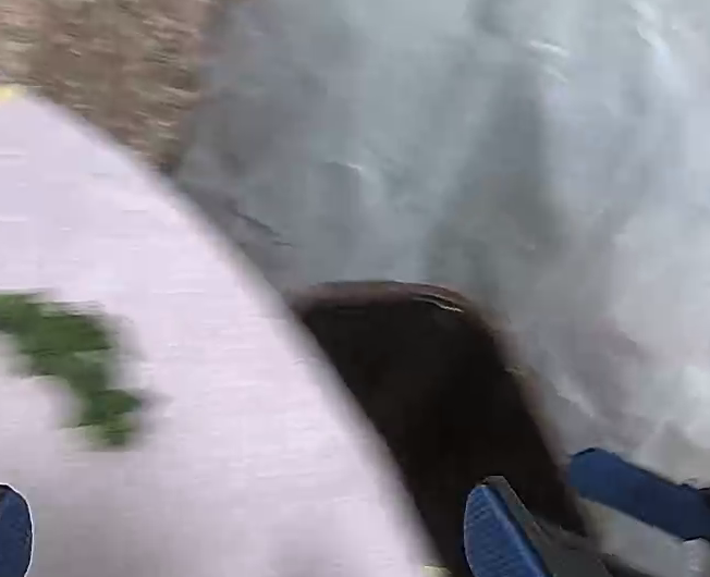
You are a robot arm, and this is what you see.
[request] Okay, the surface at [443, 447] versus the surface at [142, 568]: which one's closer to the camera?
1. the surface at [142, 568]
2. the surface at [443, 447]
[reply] 1. the surface at [142, 568]
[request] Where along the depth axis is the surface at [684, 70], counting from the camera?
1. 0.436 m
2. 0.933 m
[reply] 1. 0.436 m
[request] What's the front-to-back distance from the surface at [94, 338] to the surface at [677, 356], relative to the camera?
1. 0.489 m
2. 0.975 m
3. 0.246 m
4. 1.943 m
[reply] 3. 0.246 m
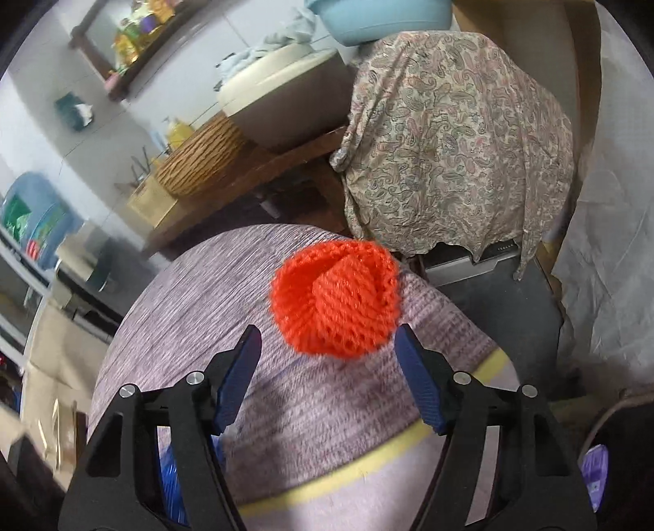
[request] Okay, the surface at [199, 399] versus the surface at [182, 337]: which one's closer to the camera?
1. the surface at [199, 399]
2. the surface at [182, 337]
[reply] 1. the surface at [199, 399]
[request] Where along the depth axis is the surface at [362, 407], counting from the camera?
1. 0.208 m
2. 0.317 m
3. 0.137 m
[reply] 3. 0.137 m
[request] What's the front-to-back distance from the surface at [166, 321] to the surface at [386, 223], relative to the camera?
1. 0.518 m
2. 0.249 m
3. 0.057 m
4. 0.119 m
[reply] 2. 0.249 m
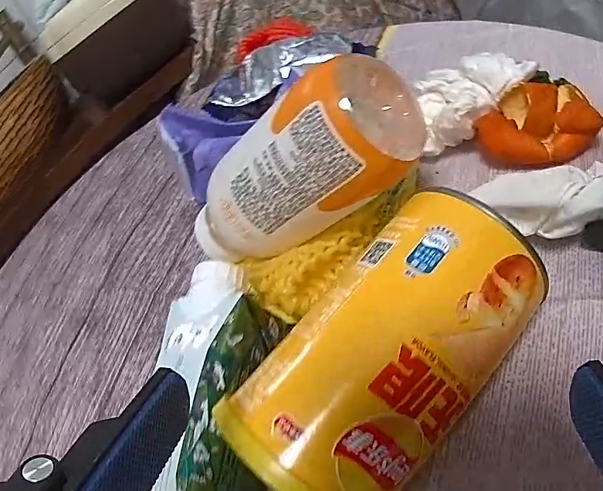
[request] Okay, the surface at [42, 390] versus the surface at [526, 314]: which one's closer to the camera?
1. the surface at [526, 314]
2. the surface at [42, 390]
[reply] 1. the surface at [526, 314]
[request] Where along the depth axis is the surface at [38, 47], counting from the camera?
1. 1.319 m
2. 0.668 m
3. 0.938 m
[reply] 3. 0.938 m
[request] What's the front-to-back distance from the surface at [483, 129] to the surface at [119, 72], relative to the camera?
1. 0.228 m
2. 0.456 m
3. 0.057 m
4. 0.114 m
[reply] 2. 0.456 m
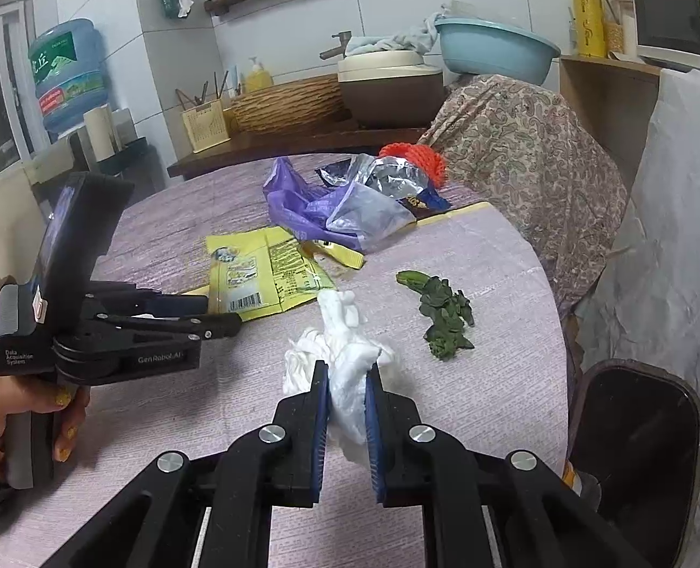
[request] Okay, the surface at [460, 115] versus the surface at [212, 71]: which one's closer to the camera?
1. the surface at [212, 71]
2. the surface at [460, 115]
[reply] 2. the surface at [460, 115]
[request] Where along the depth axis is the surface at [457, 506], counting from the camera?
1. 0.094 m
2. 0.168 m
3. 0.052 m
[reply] 3. 0.052 m
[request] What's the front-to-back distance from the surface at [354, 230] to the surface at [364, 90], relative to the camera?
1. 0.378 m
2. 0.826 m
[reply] 1. 0.378 m
